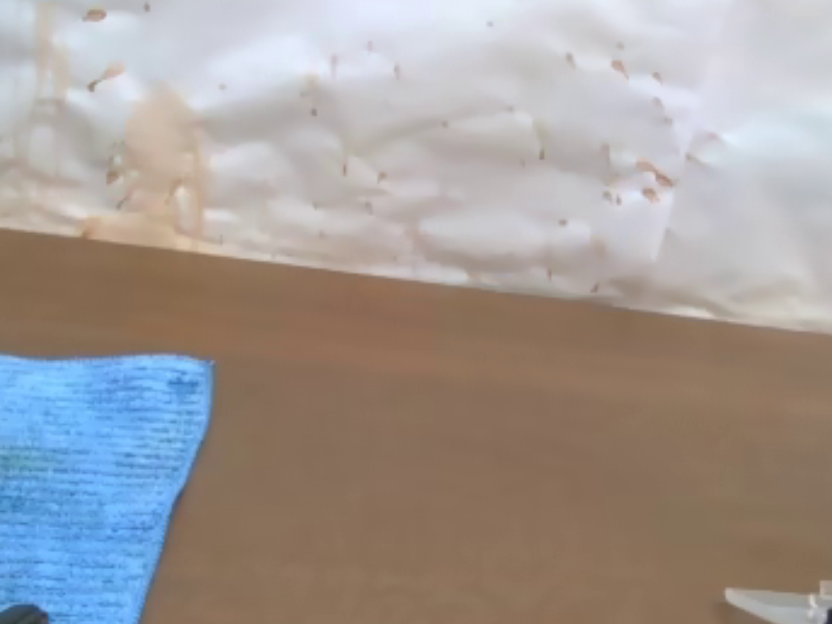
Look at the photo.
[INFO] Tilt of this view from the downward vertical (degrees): 65
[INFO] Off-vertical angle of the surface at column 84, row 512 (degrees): 89
